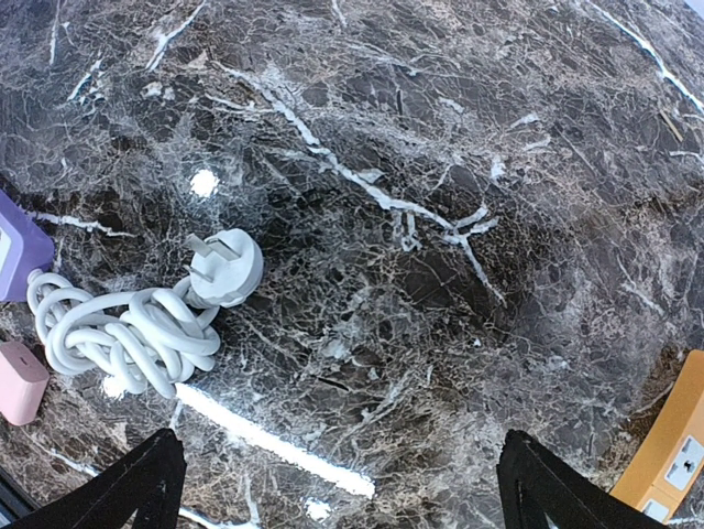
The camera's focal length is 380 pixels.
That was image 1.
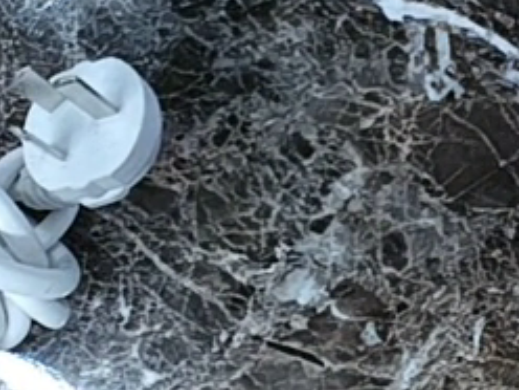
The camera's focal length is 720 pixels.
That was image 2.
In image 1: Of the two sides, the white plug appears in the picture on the left.
